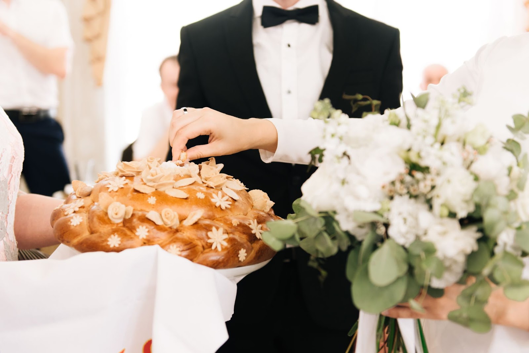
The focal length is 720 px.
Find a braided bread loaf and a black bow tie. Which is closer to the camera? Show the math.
Braided bread loaf: at (169, 213), depth ≈ 97.6 cm
Black bow tie: at (287, 15), depth ≈ 155.4 cm
Compare the depths: 97.6 < 155.4
Answer: braided bread loaf
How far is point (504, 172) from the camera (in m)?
0.856
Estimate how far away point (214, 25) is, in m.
1.574
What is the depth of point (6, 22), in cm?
232.9
